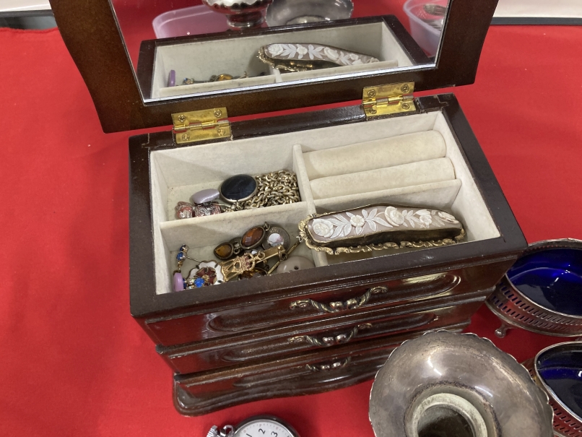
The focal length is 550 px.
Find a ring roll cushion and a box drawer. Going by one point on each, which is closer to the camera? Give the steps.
Ring roll cushion: at (384, 179), depth ≈ 34.8 cm
Box drawer: at (320, 303), depth ≈ 29.2 cm
Depths: 29.2 < 34.8
Closer: box drawer
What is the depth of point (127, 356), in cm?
38.8
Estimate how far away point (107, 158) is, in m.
0.482
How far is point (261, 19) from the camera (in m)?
0.371
